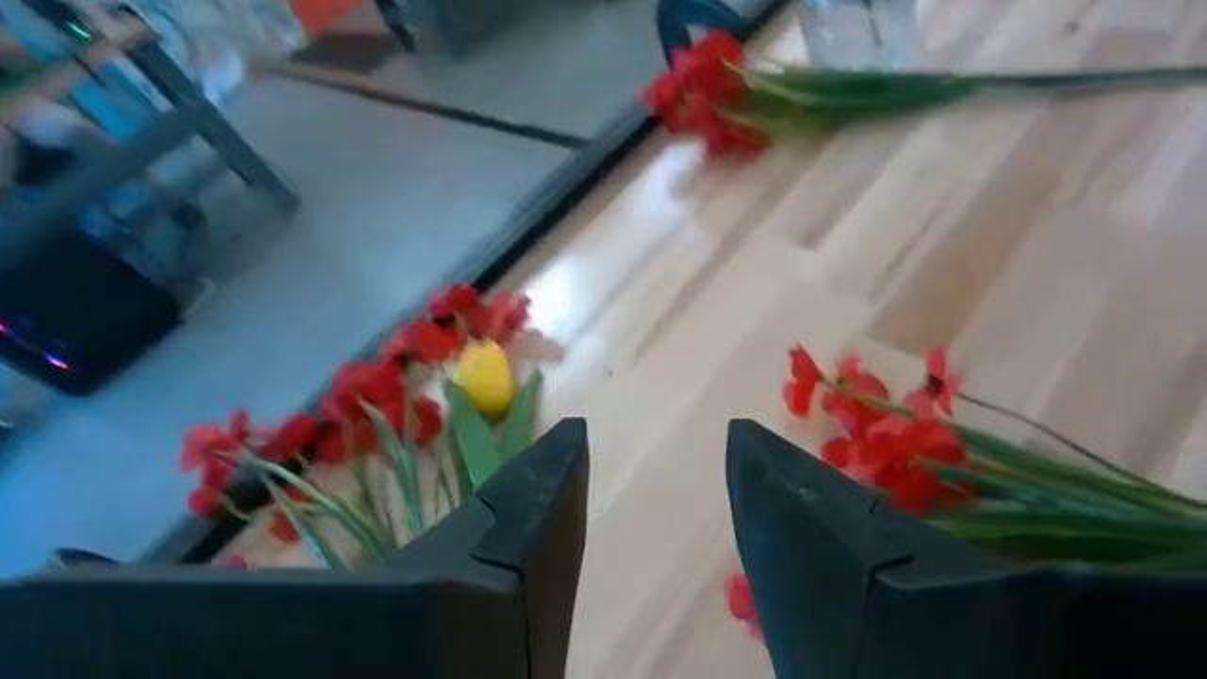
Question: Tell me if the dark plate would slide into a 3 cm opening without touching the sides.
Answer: I don't see a dark plate.

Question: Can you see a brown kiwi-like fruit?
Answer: No

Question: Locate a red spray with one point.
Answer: column 887, row 425

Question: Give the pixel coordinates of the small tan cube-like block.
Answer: I can't see the small tan cube-like block here.

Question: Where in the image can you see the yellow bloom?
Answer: column 485, row 380

